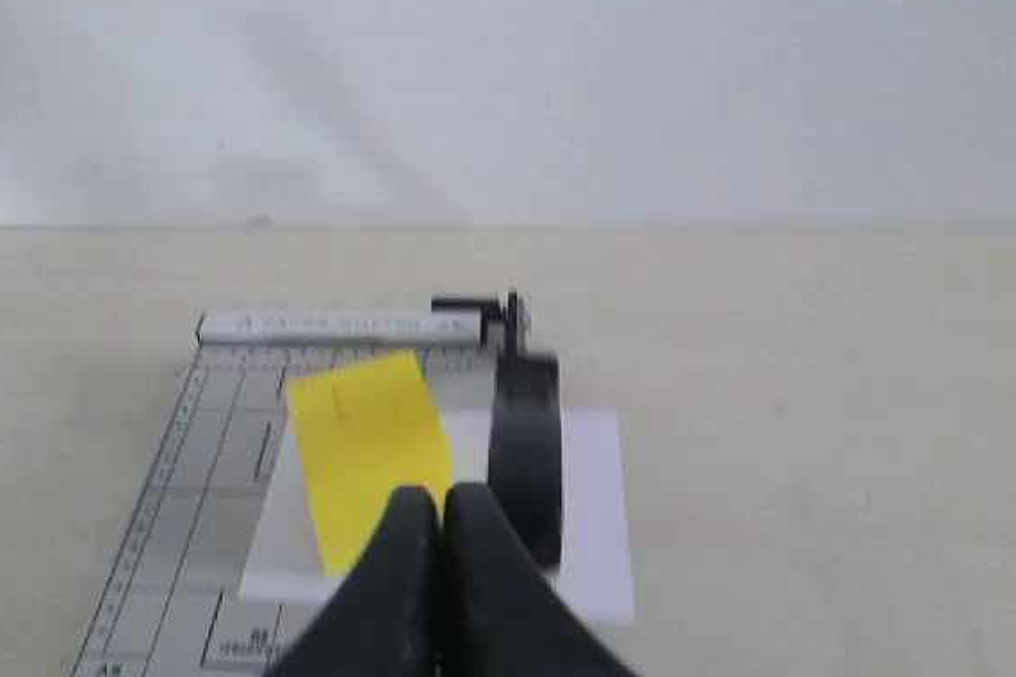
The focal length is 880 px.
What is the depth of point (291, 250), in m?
0.614
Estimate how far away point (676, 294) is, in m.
0.552
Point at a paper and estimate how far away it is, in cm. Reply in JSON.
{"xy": [364, 419], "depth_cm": 36.9}
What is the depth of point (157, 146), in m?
0.596
